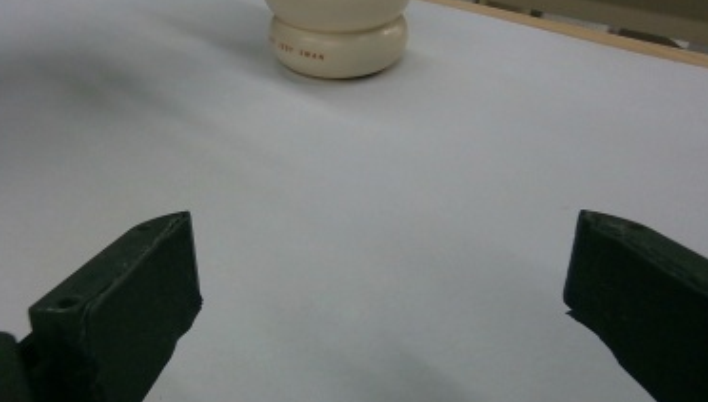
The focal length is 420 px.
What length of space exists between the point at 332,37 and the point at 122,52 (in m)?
0.18

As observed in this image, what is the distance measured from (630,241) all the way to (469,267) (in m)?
0.09

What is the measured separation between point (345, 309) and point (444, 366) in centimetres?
4.0

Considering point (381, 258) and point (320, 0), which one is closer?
point (381, 258)

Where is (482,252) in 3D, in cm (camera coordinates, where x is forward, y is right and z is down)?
(17.7, 5.5, 2.2)

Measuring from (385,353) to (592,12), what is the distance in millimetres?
1438

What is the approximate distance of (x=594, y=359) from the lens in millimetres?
143

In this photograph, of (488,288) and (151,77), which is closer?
(488,288)

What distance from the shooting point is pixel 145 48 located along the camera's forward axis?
12.93 inches

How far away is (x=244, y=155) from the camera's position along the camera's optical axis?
22.5cm

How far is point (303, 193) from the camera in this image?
203 millimetres

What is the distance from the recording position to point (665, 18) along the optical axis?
3.755 ft

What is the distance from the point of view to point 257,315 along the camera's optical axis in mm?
152

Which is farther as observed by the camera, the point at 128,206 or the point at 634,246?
the point at 128,206

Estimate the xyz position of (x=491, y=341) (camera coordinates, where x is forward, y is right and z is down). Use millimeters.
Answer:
(147, 49, 50)

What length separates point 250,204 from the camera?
7.71 inches

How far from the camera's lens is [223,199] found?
199 millimetres

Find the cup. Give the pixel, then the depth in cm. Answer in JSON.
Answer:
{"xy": [339, 21], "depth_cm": 25.9}
